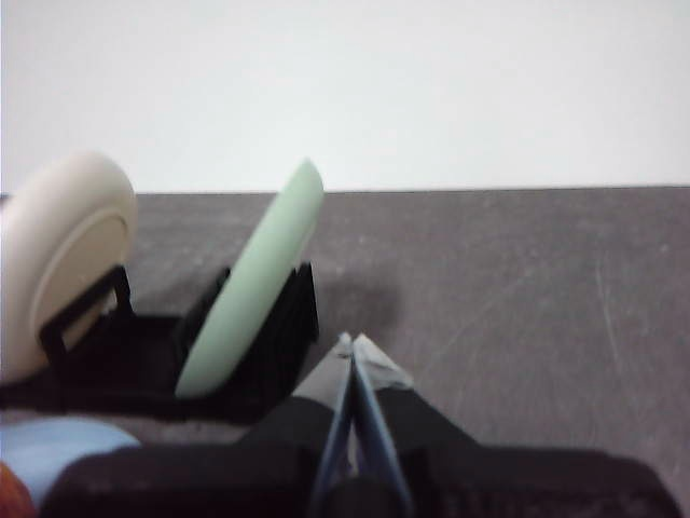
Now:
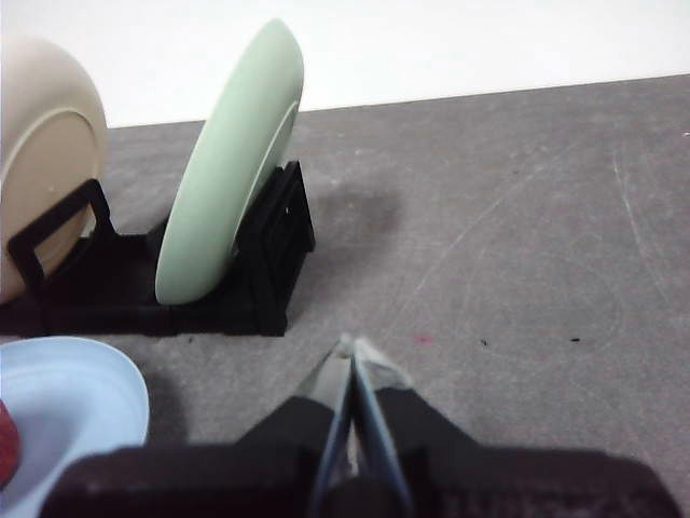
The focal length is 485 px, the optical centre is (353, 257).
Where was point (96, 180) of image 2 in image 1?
[122, 268]
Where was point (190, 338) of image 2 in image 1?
[198, 425]
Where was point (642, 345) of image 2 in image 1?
hidden
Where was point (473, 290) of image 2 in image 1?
[464, 397]
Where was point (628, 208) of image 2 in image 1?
[607, 322]
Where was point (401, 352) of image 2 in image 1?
hidden
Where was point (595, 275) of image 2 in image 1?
[575, 390]
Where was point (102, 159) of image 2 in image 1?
[130, 247]
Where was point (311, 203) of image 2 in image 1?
[317, 294]
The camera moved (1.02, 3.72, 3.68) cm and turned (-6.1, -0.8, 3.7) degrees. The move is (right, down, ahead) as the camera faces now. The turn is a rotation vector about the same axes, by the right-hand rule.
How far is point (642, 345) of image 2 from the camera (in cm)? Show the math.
Same point in image 1: hidden, so can't triangulate
Estimated depth ≈ 28.1 cm
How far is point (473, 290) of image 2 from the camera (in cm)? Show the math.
Same point in image 1: (464, 397)
Lens distortion: small
Without the rotation = (464, 397) rotated by (6.1, 0.8, -3.7) degrees = (475, 335)
Parallax in y = 335 - 290 = 45 px
Pixels from centre = 335 - 257 = 78 px
Depth = (focal length × move down - pixels from centre × move ahead) / parallax = (485 × 3.72 - 78 × 3.68) / 45 = (1804.2 - 287.04) / 45 = 1517.16 / 45 = 33.7 cm
